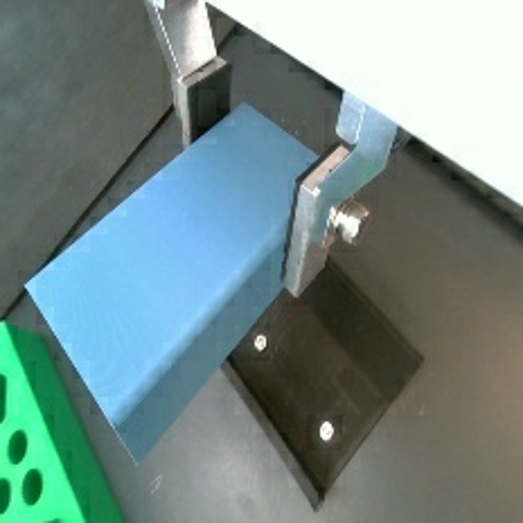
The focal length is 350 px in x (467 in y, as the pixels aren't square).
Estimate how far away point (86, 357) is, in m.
0.11
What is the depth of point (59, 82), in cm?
36.6
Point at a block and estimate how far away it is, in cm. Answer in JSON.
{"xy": [147, 305], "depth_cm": 11.5}
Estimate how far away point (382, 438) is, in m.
0.27
